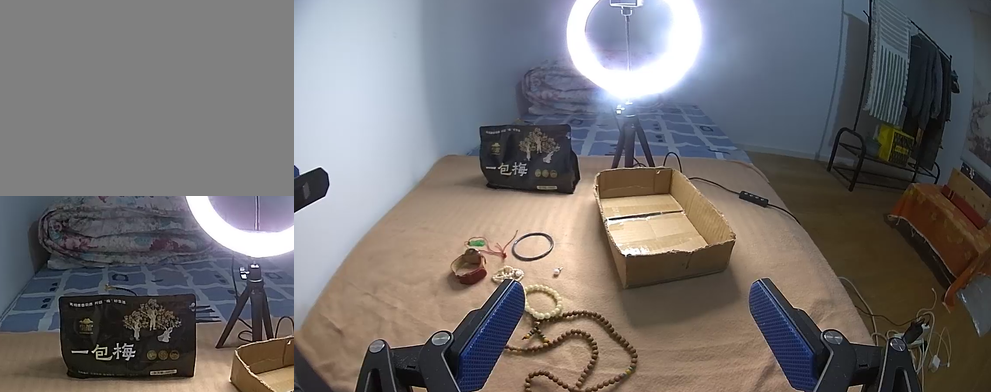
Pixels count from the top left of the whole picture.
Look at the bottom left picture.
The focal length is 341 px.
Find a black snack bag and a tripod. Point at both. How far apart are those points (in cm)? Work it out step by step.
Black snack bag: pixel (129, 336), depth ≈ 57.6 cm
Tripod: pixel (256, 293), depth ≈ 57.6 cm
Difference in the image plane ≈ 23.9 cm
Depth difference = 57.6 - 57.6 = 0.0 cm
Distance = √(difference in the image plane² + depth difference²) = √(23.9² + 0.0²) = 23.9 cm
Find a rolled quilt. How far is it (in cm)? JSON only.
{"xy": [123, 223], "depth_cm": 123.5}
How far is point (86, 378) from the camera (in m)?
0.595
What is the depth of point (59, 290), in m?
1.084
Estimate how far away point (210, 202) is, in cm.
51.5
